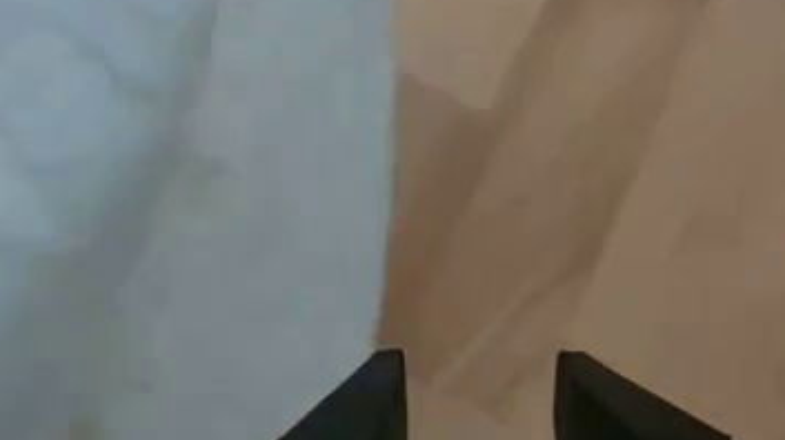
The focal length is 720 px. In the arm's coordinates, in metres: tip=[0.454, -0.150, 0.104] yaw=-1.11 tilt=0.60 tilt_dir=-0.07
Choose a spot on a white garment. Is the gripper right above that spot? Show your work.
White garment: at (52, 50)
Spot straight below the gripper: (356, 388)
Error right in the image ≈ -0.082 m
Error up in the image ≈ 0.087 m
Image right, in the arm's axes = (cos(yaw), sin(yaw)) = (cos(-1.11), sin(-1.11)) = (0.445, -0.896)
Image up, in the arm's axes = (-sin(yaw), cos(yaw)) = (0.896, 0.445)
Move = error right · image right + error up · image up = -0.082 · (0.445, -0.896) + 0.087 · (0.896, 0.445) = (0.041, 0.112) m
Target = tip + move = (0.454, -0.150) + (0.041, 0.112) = (0.495, -0.038) m
Length of the move = √(0.041² + 0.112²) = 0.119 m
Lined up (within 0.02 m)? 0.119 ≥ 0.02, so no
